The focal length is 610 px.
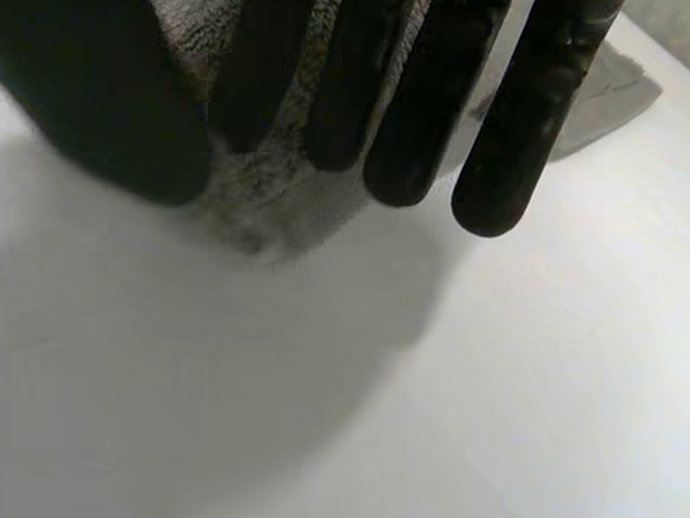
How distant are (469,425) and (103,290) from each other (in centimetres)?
8.2

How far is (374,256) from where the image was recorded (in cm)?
15.5

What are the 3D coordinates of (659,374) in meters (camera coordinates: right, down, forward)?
(0.092, 0.034, 0.187)

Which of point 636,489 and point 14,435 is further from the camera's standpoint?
point 636,489

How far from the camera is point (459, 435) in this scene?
13.5 cm

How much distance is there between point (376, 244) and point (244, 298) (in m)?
0.044

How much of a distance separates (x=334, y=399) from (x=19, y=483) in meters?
0.058

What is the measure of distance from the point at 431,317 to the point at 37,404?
91 mm

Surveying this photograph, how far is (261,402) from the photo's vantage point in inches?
4.54

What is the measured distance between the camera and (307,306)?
0.443 feet

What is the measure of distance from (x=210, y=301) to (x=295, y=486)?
3.9 cm

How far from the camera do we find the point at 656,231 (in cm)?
24.7

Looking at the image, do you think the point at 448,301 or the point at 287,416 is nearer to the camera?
the point at 287,416

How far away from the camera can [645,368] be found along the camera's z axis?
0.186 metres

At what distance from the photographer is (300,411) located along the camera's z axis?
0.118 m

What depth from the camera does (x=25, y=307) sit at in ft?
0.337

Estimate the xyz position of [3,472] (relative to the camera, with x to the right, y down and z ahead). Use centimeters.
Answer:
(-5.0, 3.1, 8.8)

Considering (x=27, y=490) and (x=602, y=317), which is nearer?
(x=27, y=490)

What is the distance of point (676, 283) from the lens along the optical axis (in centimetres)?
22.9

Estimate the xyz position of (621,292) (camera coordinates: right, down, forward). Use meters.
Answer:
(0.089, 0.010, 0.204)

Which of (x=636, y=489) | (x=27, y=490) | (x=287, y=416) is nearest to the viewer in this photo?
(x=27, y=490)

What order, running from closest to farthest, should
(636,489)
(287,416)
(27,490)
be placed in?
(27,490), (287,416), (636,489)

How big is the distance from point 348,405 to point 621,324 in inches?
4.23
